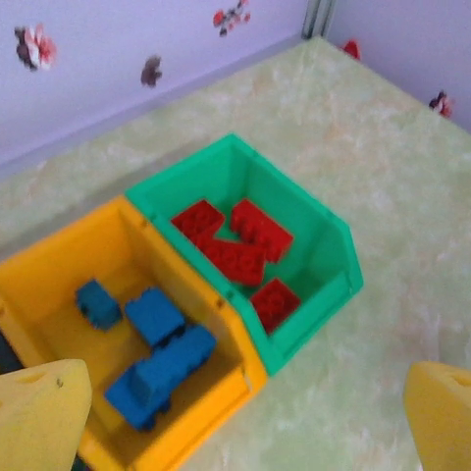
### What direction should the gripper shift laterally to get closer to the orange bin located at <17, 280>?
left

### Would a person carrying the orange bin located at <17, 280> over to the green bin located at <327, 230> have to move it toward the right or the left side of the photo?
right

